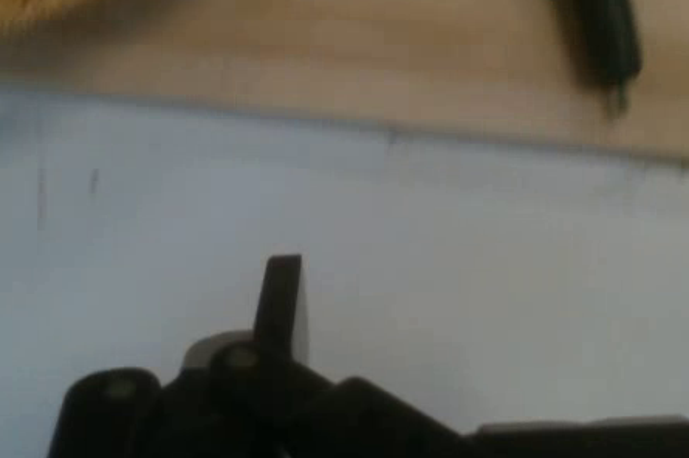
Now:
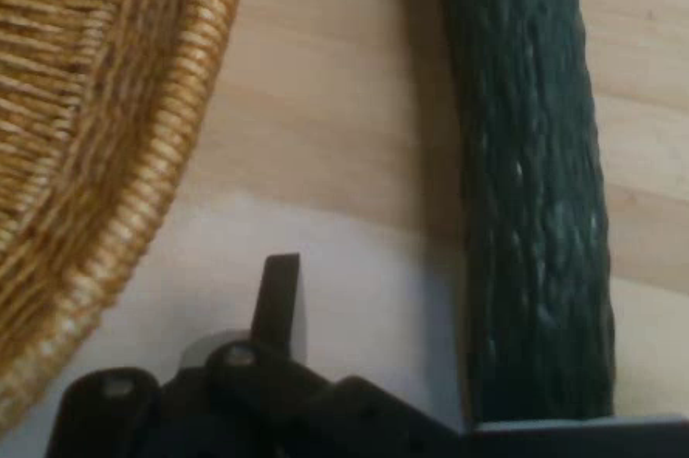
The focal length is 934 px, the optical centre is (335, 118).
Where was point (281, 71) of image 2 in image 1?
out of view
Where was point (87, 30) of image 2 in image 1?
out of view
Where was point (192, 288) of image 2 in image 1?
out of view
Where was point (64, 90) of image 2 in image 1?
out of view
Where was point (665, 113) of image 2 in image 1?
out of view
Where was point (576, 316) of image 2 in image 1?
out of view
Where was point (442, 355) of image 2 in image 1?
out of view
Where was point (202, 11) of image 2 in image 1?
out of view
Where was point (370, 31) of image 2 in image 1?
out of view
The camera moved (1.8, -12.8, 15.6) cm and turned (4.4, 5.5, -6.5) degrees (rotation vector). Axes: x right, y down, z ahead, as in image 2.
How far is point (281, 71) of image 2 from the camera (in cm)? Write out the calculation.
Same point in image 1: out of view, so can't triangulate
Estimated depth ≈ 25.7 cm
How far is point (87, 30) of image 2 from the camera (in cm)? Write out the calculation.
Same point in image 1: out of view, so can't triangulate
Estimated depth ≈ 25.6 cm
